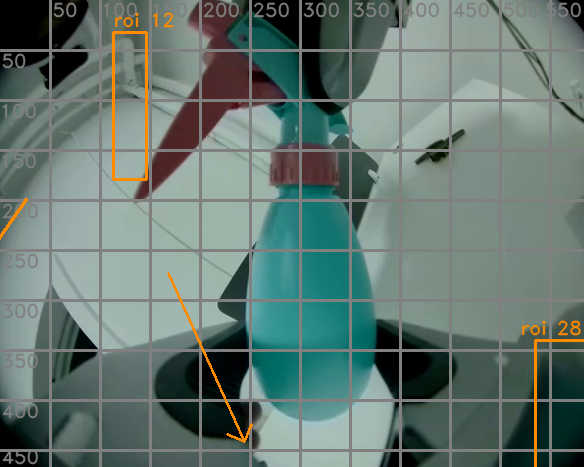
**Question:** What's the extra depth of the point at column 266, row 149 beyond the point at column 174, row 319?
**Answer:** About 15.7 inches.

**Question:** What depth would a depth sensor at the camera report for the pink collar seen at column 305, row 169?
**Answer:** About 2.3 inches.

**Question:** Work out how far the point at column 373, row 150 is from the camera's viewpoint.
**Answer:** About 29.5 inches.

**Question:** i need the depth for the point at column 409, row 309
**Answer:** About 7.2 inches.

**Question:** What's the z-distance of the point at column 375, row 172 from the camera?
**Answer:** About 23.3 inches.

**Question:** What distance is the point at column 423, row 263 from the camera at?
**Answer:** About 8.1 inches.

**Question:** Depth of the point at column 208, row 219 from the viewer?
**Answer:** About 23.8 inches.

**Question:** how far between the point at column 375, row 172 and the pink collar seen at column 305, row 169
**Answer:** About 26.8 inches.

